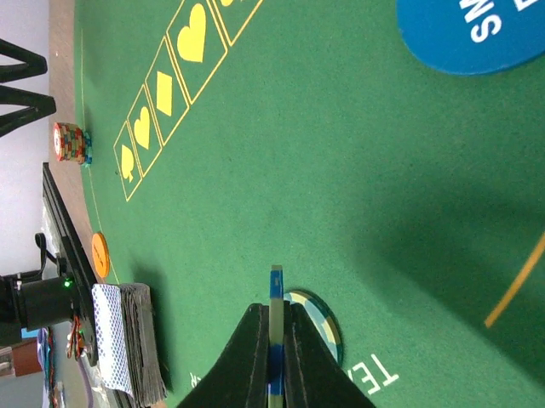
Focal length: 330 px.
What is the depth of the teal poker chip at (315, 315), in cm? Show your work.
True span ≈ 2.9 cm
Endpoints: (295, 290), (342, 347)
Span in the image = √((342 − 295)² + (347 − 290)²) = 74 px
Distance from the camera = focal length × true span ÷ span in the image = 330 × 2.9 ÷ 74 = 12.9 cm
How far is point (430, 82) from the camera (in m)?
0.094
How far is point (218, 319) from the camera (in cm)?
19.3
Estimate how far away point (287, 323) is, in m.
0.081
